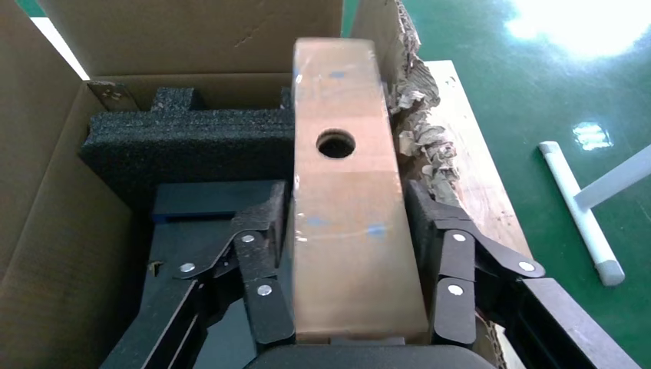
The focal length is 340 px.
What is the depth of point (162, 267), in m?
0.364
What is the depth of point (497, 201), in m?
1.082
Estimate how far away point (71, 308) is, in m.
0.319
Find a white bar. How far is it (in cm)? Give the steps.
Pixel: (606, 264)
Edges: (549, 141), (616, 284)
Apparent size = sqrt((616 - 549)**2 + (284 - 141)**2) = 158 px
Real size ~ 52.4 cm
Depth = focal length * real size / apparent size = 340 * 52.4 / 158 = 112.8 cm
